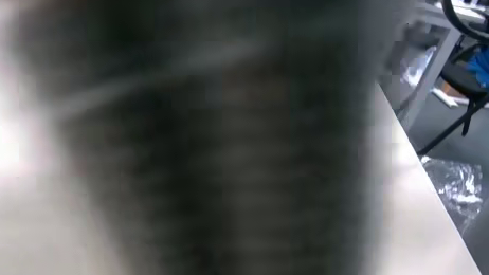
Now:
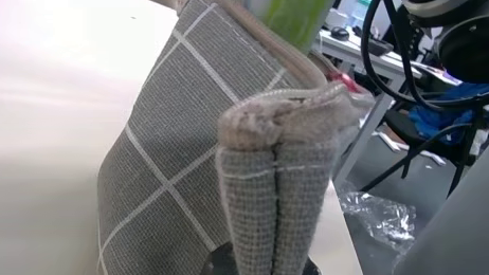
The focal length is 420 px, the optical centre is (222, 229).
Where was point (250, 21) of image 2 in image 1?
out of view
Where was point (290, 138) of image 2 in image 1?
moved
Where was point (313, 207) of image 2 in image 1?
moved
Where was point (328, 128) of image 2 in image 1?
moved
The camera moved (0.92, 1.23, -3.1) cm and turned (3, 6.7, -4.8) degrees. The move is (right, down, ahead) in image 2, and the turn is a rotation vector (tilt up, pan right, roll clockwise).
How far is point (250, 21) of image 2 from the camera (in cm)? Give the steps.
Same point in image 1: out of view, so can't triangulate
Estimated depth ≈ 11.5 cm
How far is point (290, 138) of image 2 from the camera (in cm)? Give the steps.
Same point in image 1: it moved, so can't triangulate
Estimated depth ≈ 5.9 cm
